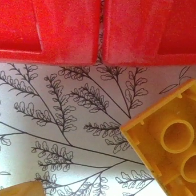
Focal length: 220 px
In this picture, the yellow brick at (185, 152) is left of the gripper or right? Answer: Right.
